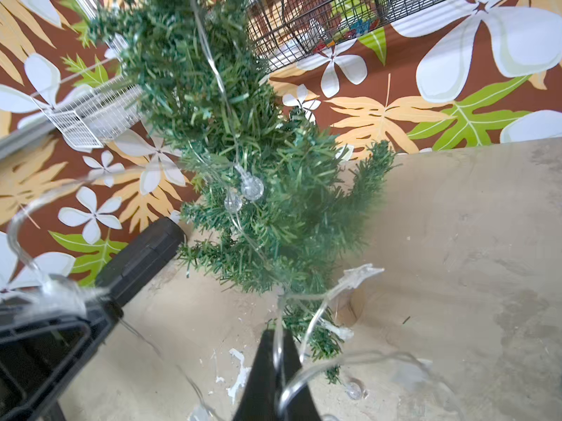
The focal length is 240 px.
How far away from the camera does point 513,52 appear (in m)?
0.379

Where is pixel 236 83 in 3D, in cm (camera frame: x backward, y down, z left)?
(-15.2, -7.7, 2.9)

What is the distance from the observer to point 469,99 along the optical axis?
0.443 meters

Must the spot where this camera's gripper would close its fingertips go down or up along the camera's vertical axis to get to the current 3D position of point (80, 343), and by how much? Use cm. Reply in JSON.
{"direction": "down", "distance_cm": 2.2}

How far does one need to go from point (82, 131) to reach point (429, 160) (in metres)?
0.768

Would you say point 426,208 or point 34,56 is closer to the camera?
point 426,208

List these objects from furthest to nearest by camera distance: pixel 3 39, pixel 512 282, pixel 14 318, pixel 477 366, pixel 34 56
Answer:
pixel 34 56 > pixel 3 39 > pixel 512 282 > pixel 477 366 > pixel 14 318

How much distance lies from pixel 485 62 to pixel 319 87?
29.2 cm

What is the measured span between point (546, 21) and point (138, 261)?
872mm

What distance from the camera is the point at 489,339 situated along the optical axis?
10.69 inches

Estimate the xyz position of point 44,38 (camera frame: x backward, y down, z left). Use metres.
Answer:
(-0.563, -0.397, 0.585)

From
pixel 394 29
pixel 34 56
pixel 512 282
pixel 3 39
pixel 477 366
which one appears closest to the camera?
pixel 477 366

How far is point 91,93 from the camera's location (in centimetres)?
61.5

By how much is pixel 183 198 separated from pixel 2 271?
484mm

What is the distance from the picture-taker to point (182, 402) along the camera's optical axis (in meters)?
0.368

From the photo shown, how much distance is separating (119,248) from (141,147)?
30.5 centimetres

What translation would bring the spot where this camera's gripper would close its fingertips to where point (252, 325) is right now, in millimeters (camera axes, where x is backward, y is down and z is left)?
(-313, 135, 47)

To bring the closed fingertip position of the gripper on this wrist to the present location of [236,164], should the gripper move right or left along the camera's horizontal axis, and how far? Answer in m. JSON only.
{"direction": "left", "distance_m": 0.030}

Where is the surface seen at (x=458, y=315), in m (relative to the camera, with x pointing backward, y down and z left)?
(-0.298, 0.120, -0.217)

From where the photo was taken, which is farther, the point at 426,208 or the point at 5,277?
the point at 5,277

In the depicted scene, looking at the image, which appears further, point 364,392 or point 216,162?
point 364,392

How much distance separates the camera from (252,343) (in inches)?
15.22

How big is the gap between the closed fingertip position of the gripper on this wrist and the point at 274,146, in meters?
0.117

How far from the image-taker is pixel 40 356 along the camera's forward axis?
0.463ft

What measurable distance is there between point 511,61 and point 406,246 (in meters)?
0.320

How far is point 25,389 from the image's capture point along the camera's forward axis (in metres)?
0.129

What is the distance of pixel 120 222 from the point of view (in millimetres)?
707
